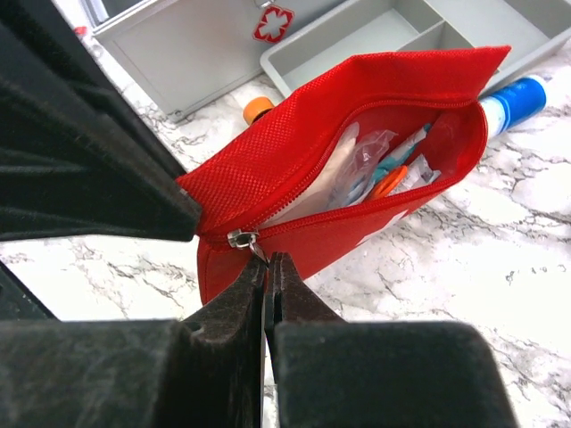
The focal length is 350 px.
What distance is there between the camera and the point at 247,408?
0.219 ft

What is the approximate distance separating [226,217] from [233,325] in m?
0.05

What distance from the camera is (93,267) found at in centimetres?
32.4

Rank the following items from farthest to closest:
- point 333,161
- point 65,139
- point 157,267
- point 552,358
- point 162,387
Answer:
point 157,267, point 552,358, point 333,161, point 65,139, point 162,387

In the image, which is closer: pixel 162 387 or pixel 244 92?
pixel 162 387

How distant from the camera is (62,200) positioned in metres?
0.09

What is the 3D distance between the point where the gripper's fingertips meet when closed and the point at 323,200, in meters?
0.03

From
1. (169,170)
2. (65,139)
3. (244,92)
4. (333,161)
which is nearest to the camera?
(65,139)

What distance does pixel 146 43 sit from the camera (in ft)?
0.86

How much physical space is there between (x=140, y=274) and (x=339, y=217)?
0.763 feet

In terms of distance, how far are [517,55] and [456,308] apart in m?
0.23

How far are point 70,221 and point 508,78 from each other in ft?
1.03

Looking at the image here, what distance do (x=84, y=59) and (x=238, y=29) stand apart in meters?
0.24

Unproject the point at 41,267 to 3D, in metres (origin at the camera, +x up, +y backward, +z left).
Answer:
(-0.050, -0.334, 0.236)

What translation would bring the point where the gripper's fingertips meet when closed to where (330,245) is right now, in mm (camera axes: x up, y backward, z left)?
(4, -19, -27)

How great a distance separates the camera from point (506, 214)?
272 millimetres

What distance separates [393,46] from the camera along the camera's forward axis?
331mm

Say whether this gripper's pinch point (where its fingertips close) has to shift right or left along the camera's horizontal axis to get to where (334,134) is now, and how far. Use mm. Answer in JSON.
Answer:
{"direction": "right", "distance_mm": 26}

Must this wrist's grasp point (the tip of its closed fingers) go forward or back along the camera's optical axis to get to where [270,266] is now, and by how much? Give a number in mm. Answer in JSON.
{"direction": "back", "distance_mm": 25}

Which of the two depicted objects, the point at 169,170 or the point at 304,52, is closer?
the point at 169,170

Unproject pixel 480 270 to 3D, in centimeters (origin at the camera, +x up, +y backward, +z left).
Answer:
(-4.2, -26.4, -14.6)

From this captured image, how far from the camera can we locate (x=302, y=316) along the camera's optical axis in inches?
3.18

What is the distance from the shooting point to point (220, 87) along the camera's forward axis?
339 millimetres

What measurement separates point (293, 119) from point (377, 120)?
6.5 cm

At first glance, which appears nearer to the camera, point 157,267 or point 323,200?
point 323,200

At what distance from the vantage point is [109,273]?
0.32m

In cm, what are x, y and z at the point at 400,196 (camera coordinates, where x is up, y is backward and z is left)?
(0.9, -16.1, -5.2)
